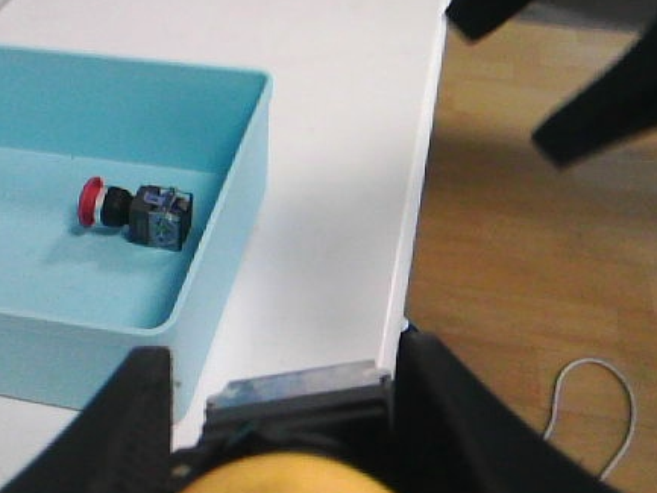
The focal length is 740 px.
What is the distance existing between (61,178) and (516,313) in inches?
36.67

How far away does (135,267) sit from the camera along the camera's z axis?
20.12 inches

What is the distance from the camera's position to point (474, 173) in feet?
5.040

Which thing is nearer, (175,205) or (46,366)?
(46,366)

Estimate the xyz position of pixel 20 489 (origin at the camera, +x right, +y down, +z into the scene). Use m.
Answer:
(-0.030, 0.024, 0.076)

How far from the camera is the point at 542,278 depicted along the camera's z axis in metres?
1.369

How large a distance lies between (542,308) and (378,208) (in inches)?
33.15

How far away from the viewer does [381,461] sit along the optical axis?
121 mm

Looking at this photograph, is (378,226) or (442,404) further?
(378,226)

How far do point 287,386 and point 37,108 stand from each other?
1.622ft

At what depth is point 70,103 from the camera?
1.811 ft

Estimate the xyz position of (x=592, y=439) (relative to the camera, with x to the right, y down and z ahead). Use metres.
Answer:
(0.392, 0.283, 1.168)

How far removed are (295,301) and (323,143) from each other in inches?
6.33

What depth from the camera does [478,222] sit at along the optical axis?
1.449m

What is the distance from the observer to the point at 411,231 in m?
0.549

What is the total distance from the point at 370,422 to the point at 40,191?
491 millimetres

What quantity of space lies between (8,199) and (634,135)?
44.9 cm

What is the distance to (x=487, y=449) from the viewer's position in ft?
0.282

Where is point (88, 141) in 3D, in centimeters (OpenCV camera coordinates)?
(-18.9, -8.2, 57.7)

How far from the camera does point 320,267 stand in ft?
1.712

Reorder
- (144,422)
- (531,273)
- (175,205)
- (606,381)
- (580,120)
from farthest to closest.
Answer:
1. (531,273)
2. (606,381)
3. (175,205)
4. (580,120)
5. (144,422)

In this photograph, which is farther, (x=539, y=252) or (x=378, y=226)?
(x=539, y=252)

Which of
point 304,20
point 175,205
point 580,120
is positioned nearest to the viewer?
point 580,120
